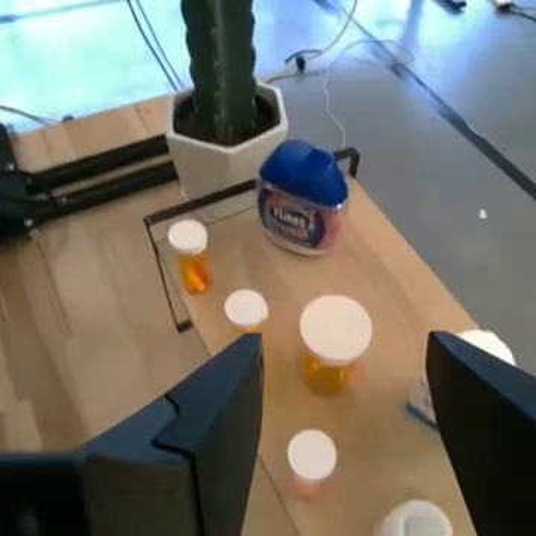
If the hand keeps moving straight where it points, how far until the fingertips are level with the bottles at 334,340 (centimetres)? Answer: 16.6 cm
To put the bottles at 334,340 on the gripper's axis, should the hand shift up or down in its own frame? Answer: down
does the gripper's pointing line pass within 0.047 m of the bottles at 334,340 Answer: no
